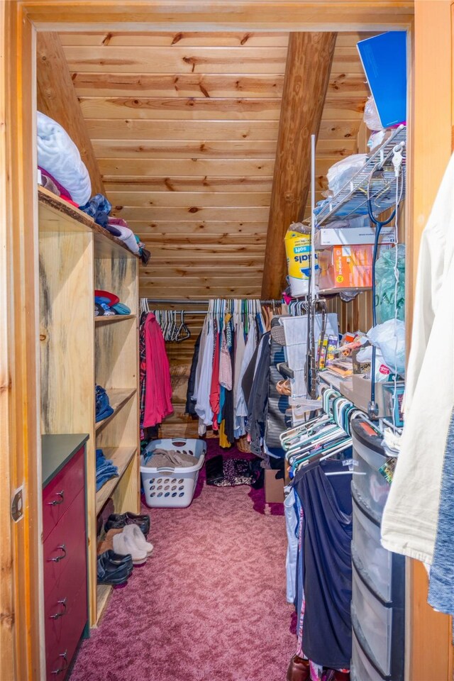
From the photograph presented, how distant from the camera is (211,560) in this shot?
2611 mm

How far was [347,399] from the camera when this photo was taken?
5.22 feet

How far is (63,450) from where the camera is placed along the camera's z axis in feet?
5.90

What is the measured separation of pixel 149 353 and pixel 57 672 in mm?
2283

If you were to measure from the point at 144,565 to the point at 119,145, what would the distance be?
2.55m

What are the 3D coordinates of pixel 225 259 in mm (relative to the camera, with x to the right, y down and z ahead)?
(-9, -667, 3658)

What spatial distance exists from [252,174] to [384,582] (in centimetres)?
253

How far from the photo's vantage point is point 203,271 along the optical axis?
149 inches

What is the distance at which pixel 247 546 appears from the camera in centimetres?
275

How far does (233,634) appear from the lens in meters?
2.00

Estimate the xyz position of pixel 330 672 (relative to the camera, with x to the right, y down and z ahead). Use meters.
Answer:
(0.40, 1.29, 1.72)

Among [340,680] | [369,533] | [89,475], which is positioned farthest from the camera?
[89,475]

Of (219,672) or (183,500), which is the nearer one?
(219,672)

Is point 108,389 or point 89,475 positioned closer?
point 89,475

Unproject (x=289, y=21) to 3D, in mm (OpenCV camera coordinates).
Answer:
(141, -717, 992)

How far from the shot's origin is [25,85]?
3.25 ft

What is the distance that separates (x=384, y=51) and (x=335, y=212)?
0.65 meters

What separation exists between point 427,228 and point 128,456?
2535 millimetres

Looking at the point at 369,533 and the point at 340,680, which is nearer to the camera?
the point at 369,533

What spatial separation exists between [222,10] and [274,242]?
2.37 meters

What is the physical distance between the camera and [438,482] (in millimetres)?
720

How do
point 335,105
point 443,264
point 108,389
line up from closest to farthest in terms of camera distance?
point 443,264
point 335,105
point 108,389

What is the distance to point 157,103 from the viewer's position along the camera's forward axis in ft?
8.39
